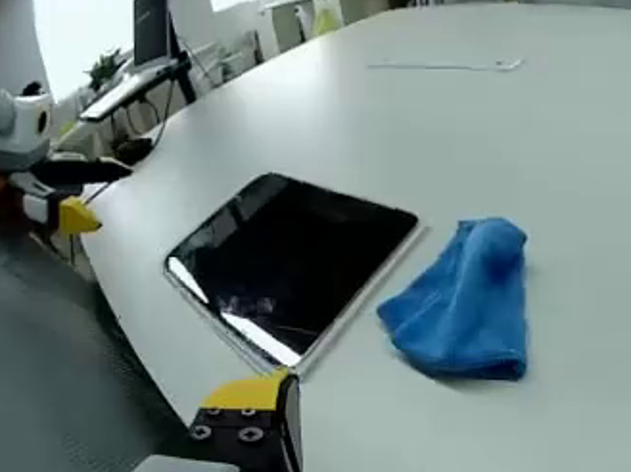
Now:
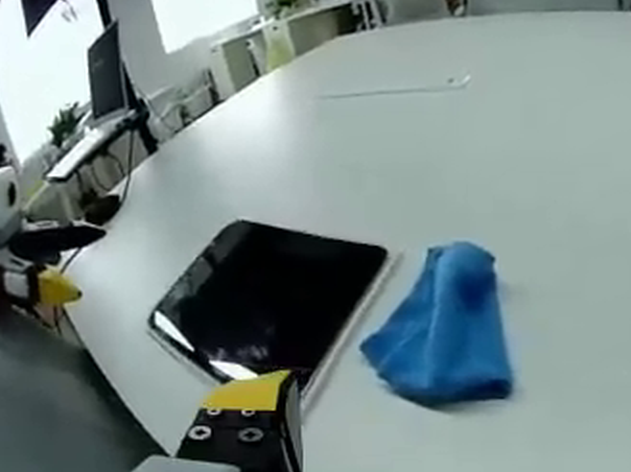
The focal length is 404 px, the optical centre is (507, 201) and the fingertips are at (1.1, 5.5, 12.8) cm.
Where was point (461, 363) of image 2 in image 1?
[477, 339]
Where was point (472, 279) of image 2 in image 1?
[501, 256]
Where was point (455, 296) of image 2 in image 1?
[481, 271]
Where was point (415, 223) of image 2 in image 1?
[448, 192]
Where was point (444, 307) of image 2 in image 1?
[467, 281]
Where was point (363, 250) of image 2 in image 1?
[394, 215]
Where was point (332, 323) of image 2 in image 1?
[351, 285]
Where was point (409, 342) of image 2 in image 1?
[427, 312]
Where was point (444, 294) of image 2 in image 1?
[470, 268]
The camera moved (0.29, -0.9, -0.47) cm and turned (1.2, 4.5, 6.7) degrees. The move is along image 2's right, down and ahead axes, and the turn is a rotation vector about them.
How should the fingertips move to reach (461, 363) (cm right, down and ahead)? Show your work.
Match in image 1: (477, 339)
Lens distortion: small
Without the rotation = (477, 339) rotated by (-1.2, -4.5, -6.7) degrees = (462, 354)
Disparity in y = 354 - 363 = -9 px, too small to triangulate
Estimated depth ~ 20.5 cm
Right of the camera ~ -2.5 cm
Down from the camera ~ 8.8 cm
From the fingertips = (right, down, depth) - fingertips = (-2.5, 8.8, 20.5) - (1.1, 5.5, 12.8) = (-3.6, 3.3, 7.7) cm
Between the fingers? no
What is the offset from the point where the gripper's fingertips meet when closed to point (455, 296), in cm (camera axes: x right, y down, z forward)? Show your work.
Match in image 1: (481, 271)
Lens distortion: too large to triangulate
Estimated depth ~ 23.7 cm
Right of the camera ~ -3.2 cm
Down from the camera ~ 5.7 cm
From the fingertips = (right, down, depth) - fingertips = (-3.2, 5.7, 23.7) - (1.1, 5.5, 12.8) = (-4.3, 0.2, 10.9) cm
Between the fingers? no
